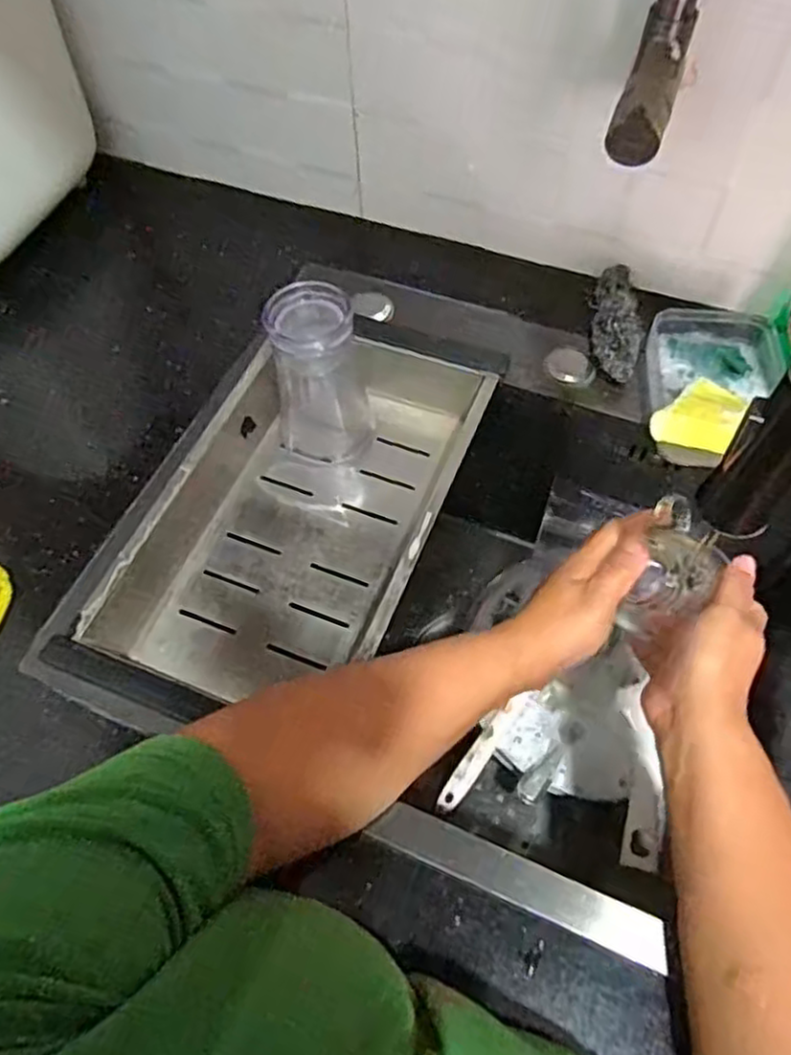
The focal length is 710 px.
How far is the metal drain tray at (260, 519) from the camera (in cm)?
55.0
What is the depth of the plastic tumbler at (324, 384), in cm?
55.8
